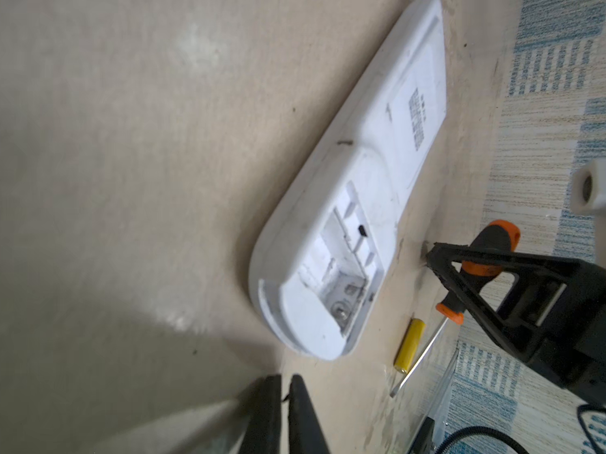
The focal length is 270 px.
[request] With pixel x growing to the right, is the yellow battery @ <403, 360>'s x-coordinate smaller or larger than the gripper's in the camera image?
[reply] Larger
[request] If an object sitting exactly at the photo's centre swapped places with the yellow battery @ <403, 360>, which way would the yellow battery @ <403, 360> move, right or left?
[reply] Left
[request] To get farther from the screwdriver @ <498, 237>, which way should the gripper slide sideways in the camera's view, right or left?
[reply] Left
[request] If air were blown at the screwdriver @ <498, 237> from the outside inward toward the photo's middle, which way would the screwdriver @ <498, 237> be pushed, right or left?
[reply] Left
